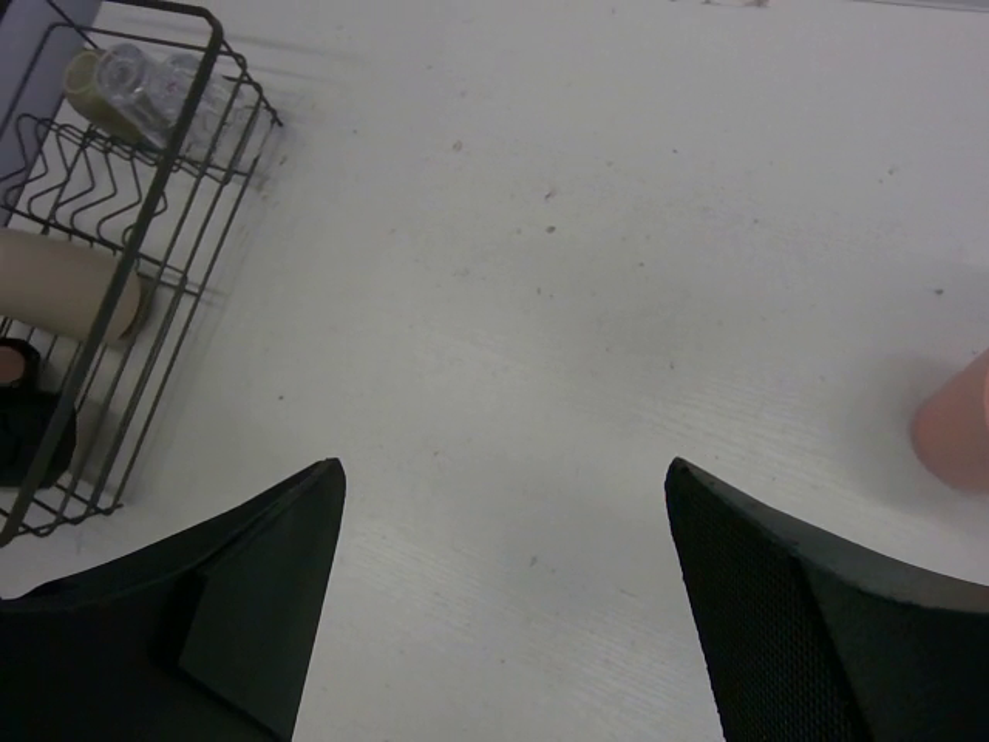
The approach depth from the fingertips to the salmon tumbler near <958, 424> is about 3 inches.
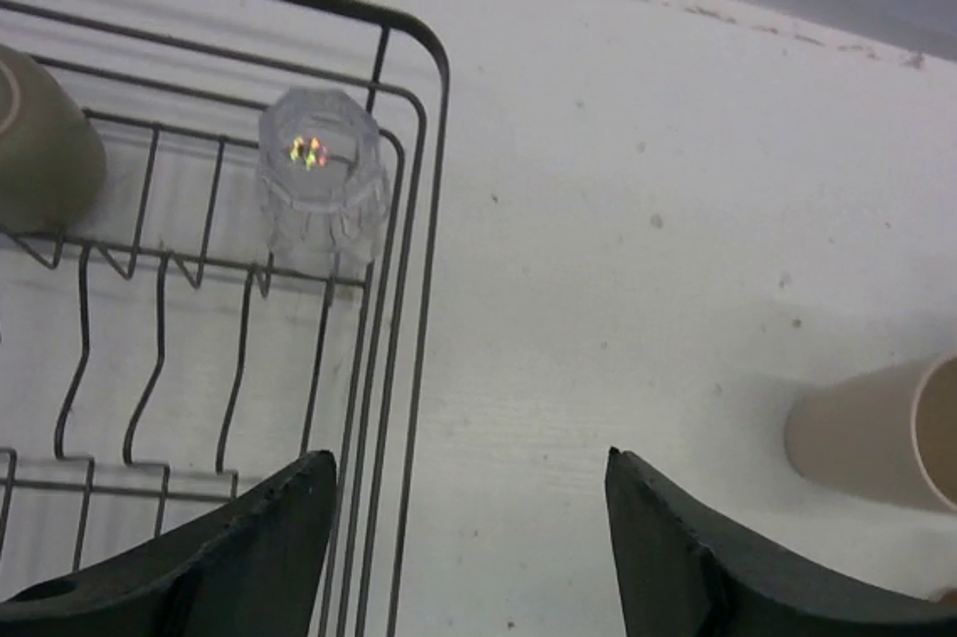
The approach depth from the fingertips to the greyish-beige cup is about 6 inches.
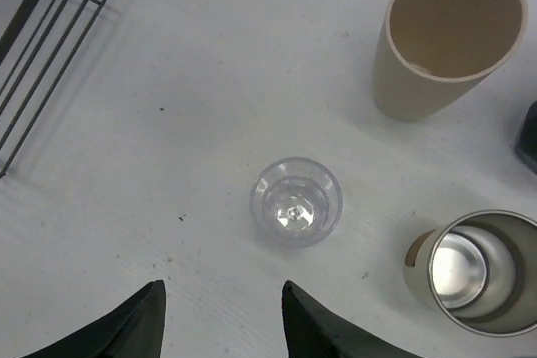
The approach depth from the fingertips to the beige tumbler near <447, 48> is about 8 inches.
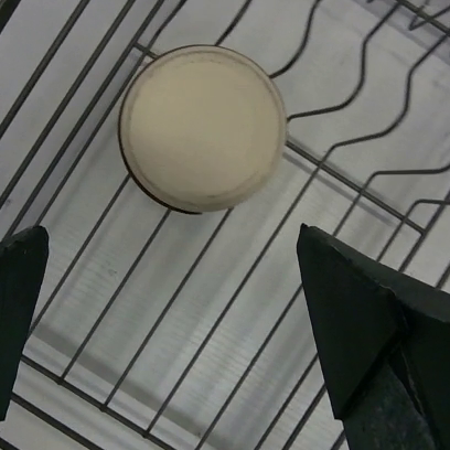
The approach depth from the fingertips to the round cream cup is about 2 inches.
